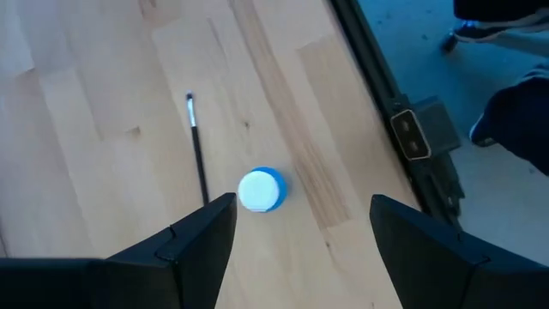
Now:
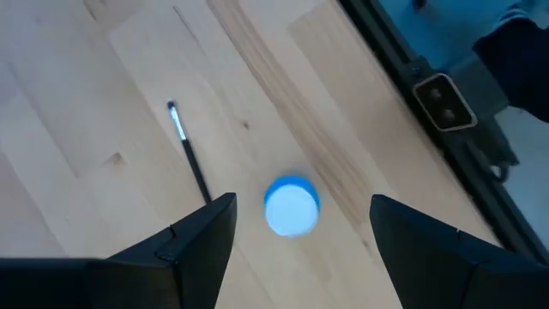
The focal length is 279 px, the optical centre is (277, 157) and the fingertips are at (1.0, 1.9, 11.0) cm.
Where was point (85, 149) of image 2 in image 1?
[112, 119]
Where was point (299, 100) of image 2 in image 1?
[295, 113]
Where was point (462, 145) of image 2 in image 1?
[426, 177]
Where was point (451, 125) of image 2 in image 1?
[415, 156]
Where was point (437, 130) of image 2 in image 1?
[406, 159]
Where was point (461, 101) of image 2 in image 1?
[421, 135]
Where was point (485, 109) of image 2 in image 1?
[440, 144]
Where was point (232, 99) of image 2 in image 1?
[239, 102]
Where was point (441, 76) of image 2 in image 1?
[408, 112]
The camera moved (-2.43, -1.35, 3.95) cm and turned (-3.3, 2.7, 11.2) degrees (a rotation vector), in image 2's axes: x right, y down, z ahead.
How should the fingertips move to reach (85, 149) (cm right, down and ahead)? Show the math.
Same point in image 1: (112, 119)
Lens distortion: small, but the point shifts too little to triangulate reliably
Depth ≈ 25.3 cm
Right of the camera ≈ -17.6 cm
Down from the camera ≈ -0.7 cm
Offset = (right, down, depth) - fingertips = (-17.6, -0.7, 25.3) - (1.0, 1.9, 11.0) = (-18.6, -2.6, 14.3) cm
If I closed now, would that point be between the fingertips? no
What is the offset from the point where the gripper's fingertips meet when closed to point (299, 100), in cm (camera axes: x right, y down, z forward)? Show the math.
Same point in image 1: (295, 113)
Lens distortion: small
With the camera's turn undone = (295, 113) rotated by (3.3, -2.7, -11.2) degrees = (271, 95)
Disparity in x = 271 - 299 = -28 px
Pixels from centre = 271 - 277 = -6 px
Depth = (focal length * move right - pixels from centre * move ahead) / disparity = (279 * (-2.43) - (-6) * 3.95) / (-28) = (-677.97 - (-23.7)) / (-28) = -654.27 / (-28) = 23.4 cm
Right of the camera = (x - centre x) * depth / focal length = (299 - 277) * 23.4 / 279 = 1.8 cm
Down from the camera = (y - centre y) * depth / focal length = (100 - 157) * 23.4 / 279 = -4.8 cm
Offset = (right, down, depth) - fingertips = (1.8, -4.8, 23.4) - (1.0, 1.9, 11.0) = (0.8, -6.7, 12.4) cm
If I closed now, would that point be between the fingertips? no
